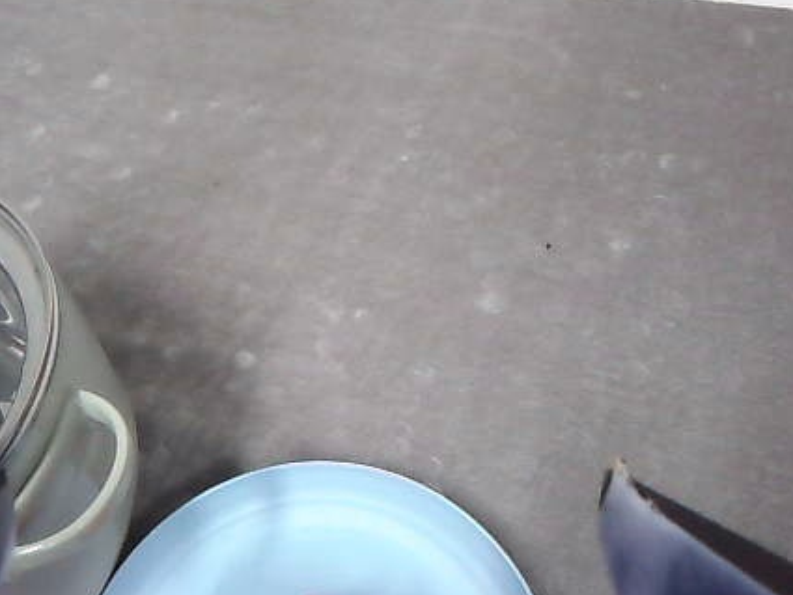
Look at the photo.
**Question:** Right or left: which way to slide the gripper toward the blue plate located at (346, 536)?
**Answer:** right

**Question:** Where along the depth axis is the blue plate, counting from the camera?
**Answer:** approx. 40.0 cm

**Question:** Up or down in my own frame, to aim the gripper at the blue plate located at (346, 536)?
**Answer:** down

